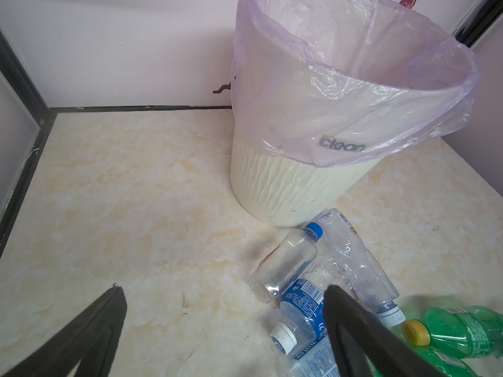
- Which is positioned closer to the gripper's fingertips, the green bottle located at (473,331) or the blue-capped bottle located at (278,271)?
- the blue-capped bottle
- The blue-capped bottle located at (278,271) is fixed in place; which horizontal direction should the yellow cap located at (414,330) be shifted to reach it?
- left
- Hey, can you tell whether the bag located at (353,81) is left or right of the gripper in this picture?
- right
- Up or down in the image: which way must the blue-capped bottle located at (278,271) move to reach the yellow cap located at (414,330)?
- down
- Is the blue-capped bottle located at (278,271) a place that the bag located at (353,81) reaches by moving closer to the camera or farther from the camera?
- farther
